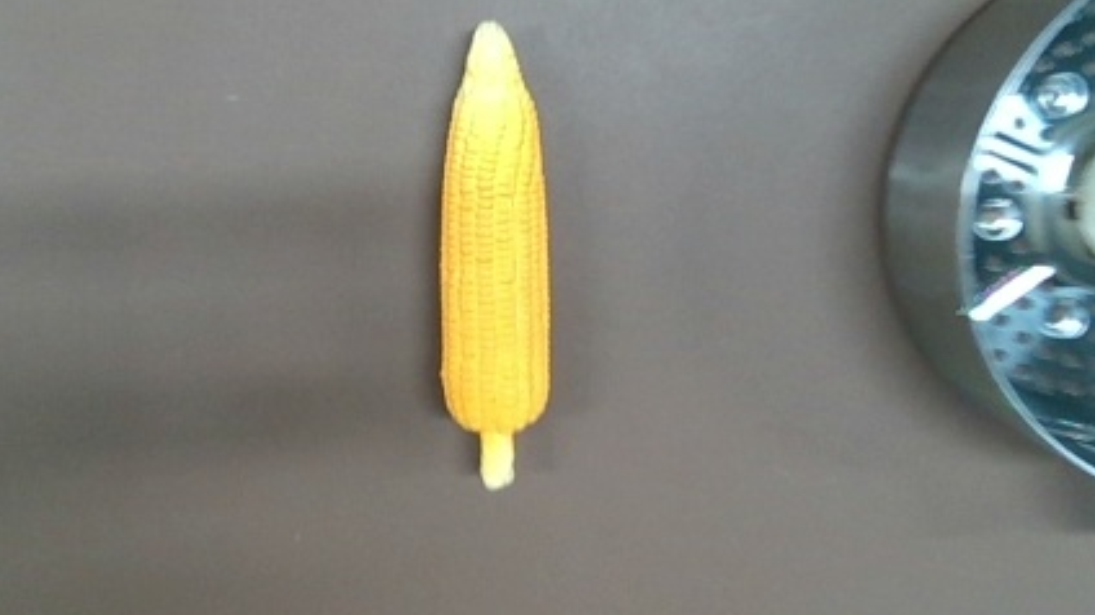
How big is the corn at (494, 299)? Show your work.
Actual size ~ 20.3 cm
Endpoints: (494, 24), (494, 489)
Apparent size = 489 - 24 = 465 px
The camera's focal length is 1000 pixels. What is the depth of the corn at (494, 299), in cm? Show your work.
Depth = focal length * actual size / apparent size = 1000 * 20.3 / 465 = 43.7 cm
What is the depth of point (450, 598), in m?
0.48
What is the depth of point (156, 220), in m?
0.45
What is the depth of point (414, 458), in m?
0.47
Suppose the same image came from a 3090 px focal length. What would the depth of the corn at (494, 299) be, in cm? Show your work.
Depth = focal length * actual size / apparent size = 3090 * 20.3 / 465 = 134.9 cm
